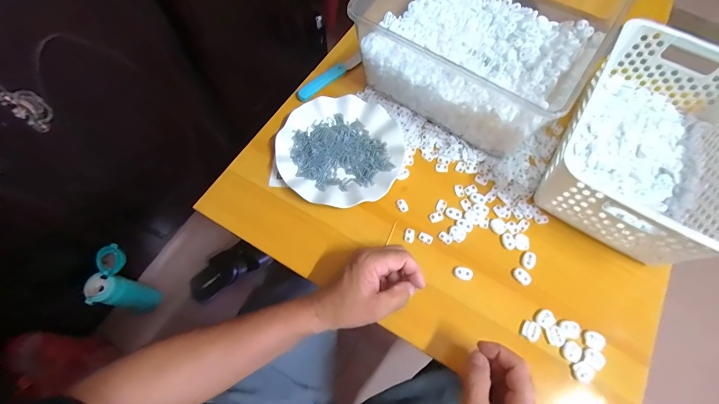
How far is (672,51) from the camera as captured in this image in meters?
0.49

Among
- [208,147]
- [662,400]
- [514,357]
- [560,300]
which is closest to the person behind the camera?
[514,357]

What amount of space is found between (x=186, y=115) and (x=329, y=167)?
433 mm

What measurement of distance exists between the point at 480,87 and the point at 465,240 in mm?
214

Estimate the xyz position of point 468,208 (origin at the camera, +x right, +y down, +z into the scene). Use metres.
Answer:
(0.153, 0.009, 0.476)

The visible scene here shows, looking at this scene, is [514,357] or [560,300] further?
[560,300]

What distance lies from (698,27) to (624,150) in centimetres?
166.5

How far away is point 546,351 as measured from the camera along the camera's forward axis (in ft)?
1.33

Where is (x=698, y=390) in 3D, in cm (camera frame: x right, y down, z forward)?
(113.1, 62.8, 112.7)

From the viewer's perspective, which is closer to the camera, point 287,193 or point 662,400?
point 287,193

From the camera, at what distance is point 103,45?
551 millimetres

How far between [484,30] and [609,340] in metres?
0.49

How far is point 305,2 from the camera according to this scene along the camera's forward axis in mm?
897

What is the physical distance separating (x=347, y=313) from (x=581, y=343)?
289 mm

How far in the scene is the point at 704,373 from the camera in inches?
44.68

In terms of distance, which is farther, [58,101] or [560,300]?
[58,101]

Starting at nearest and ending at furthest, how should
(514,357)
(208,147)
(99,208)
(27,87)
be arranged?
(514,357) → (27,87) → (99,208) → (208,147)

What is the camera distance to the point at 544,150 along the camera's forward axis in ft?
1.70

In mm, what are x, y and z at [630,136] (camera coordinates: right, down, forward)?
(382, -93, 477)

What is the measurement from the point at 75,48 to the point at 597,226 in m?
0.79

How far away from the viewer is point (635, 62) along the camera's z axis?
0.52 metres

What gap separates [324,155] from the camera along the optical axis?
1.630 feet

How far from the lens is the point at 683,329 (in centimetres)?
119.8
